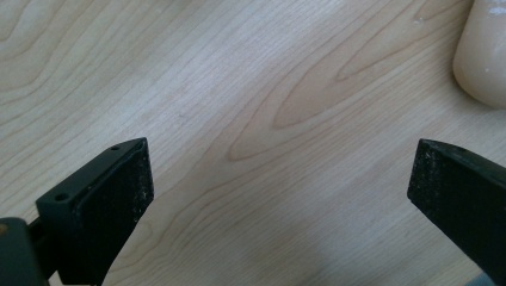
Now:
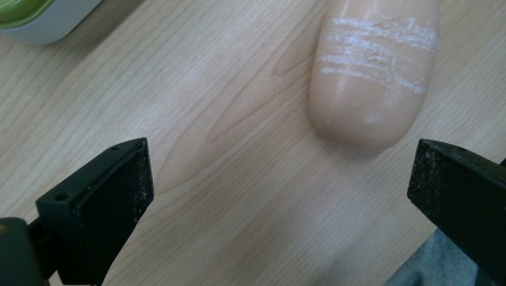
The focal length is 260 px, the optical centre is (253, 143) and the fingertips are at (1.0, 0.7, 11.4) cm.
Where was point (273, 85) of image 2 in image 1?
[413, 30]
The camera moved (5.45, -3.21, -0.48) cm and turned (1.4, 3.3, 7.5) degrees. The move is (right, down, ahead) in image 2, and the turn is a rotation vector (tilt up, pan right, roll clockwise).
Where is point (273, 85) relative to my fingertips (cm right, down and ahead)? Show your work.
Same point in image 1: (413, 30)
Lens distortion: small
Corrected for the turn = (413, 30) rotated by (-1.4, -3.3, -7.5) degrees = (377, 23)
Disparity in x = 377 - 273 = 104 px
Pixels from centre = 377 - 253 = 124 px
Depth = (focal length × move right - pixels from centre × move ahead) / disparity = (260 × 5.45 - 124 × (-0.48)) / 104 = (1417 - (-59.52)) / 104 = 1476.52 / 104 = 14.2 cm
Right of the camera = (x - centre x) × depth / focal length = (273 - 253) × 14.2 / 260 = 1.1 cm
Down from the camera = (y - centre y) × depth / focal length = (85 - 143) × 14.2 / 260 = -3.2 cm
Offset = (right, down, depth) - fingertips = (1.1, -3.2, 14.2) - (1.0, 0.7, 11.4) = (0.1, -3.9, 2.8) cm
If I closed now, would that point be between the fingertips? no
